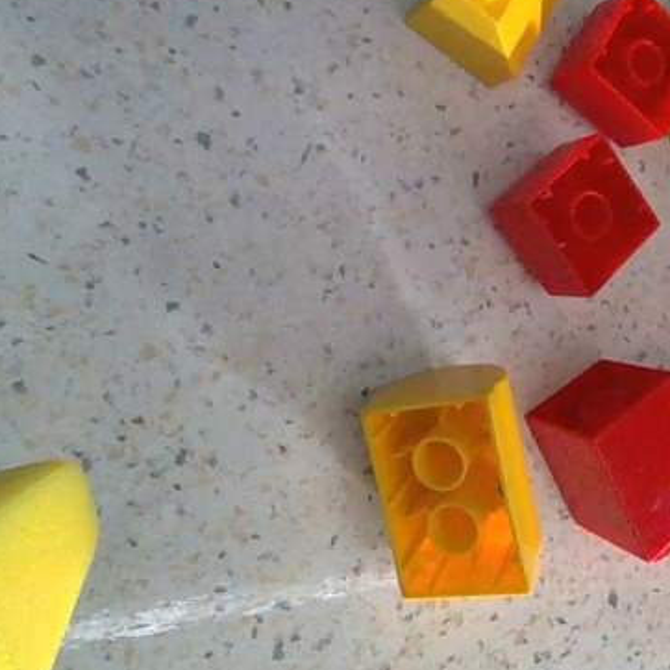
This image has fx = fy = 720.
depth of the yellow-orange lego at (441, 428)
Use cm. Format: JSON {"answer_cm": 16.5}
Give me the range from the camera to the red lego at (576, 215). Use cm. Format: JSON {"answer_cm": 18.9}
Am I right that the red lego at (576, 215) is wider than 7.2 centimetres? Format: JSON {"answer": false}
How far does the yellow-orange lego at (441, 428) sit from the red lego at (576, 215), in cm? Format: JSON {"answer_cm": 6.6}
